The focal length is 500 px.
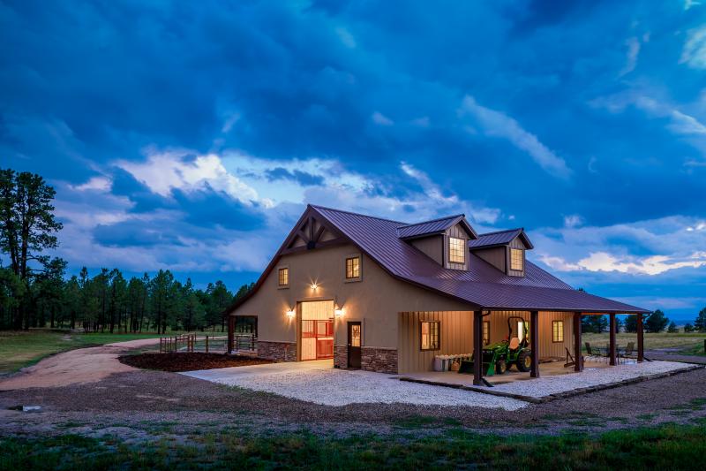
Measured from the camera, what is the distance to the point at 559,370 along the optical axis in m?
19.7

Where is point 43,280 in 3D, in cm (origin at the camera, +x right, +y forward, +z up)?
(-2906, 4738, -423)

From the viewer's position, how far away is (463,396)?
45.6 ft

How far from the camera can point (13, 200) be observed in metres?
45.8

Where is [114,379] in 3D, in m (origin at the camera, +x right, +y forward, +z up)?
(-8.23, 17.38, -4.96)

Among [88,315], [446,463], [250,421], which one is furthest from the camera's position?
[88,315]

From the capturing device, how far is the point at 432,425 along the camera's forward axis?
32.4 feet

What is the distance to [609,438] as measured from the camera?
773 cm

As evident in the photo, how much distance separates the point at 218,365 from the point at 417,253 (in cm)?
1019

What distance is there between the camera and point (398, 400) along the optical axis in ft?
43.1

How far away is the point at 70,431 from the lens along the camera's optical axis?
27.3ft

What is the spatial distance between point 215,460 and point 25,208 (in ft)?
163

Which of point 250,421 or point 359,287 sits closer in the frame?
point 250,421

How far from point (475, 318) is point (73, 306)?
65.4 m

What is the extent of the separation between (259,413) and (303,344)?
1258 centimetres

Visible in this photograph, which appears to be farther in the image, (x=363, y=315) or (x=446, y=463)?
(x=363, y=315)

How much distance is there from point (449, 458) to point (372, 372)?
41.7 feet

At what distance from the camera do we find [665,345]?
1425 inches

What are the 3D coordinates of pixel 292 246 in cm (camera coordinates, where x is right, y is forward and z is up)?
(-300, 2500, -57)

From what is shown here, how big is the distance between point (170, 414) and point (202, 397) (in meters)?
3.18

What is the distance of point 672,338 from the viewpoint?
149ft

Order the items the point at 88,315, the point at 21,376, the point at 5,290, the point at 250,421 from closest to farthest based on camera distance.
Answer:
the point at 250,421 → the point at 21,376 → the point at 5,290 → the point at 88,315
